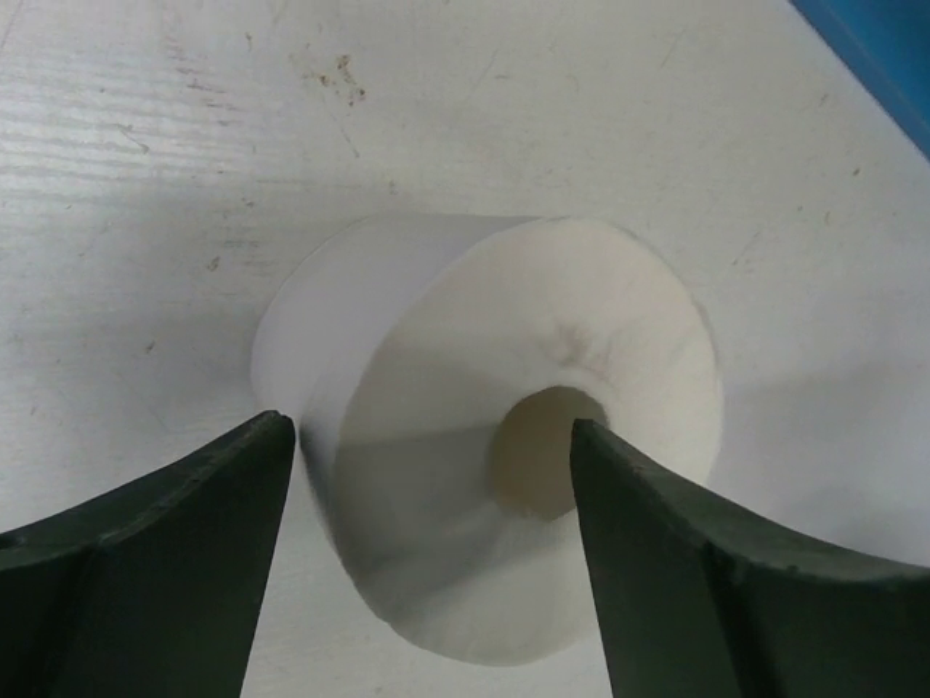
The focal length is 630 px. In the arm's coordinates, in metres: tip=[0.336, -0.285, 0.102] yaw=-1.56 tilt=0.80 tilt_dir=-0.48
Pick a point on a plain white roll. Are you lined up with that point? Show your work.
Plain white roll: pixel (459, 330)
Spot straight below the gripper: (428, 428)
Offset right in the picture ≈ 0.002 m
Offset up in the picture ≈ 0.026 m
Picture right, in the arm's axes = (cos(yaw), sin(yaw)) = (cos(-1.56), sin(-1.56)) = (0.011, -1.000)
Picture up, in the arm's axes = (-sin(yaw), cos(yaw)) = (1.000, 0.011)
Move = offset right * picture right + offset up * picture up = 0.002 * (0.011, -1.000) + 0.026 * (1.000, 0.011) = (0.026, -0.002) m
New position = tip + move = (0.336, -0.285) + (0.026, -0.002) = (0.362, -0.287) m
Distance to move = sqrt(0.026^2 + (-0.002)^2) = 0.026 m
Lined up (within 0.02 m)? 0.026 >= 0.02, so no
